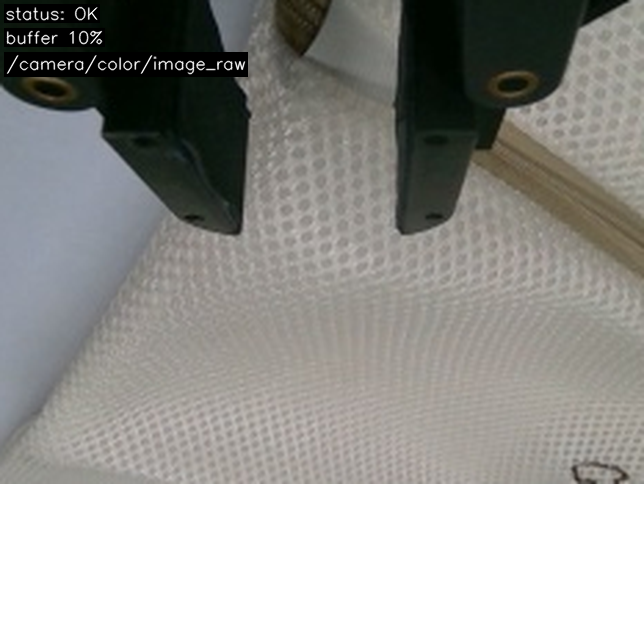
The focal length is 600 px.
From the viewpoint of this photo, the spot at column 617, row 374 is 8.1 in away.
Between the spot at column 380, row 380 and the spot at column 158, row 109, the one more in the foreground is the spot at column 158, row 109.
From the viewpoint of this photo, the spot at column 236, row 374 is 8.7 in away.
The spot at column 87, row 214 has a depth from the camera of 7.7 in.
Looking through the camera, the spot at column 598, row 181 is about 6.4 in away.
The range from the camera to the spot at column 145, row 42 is 3.0 in.
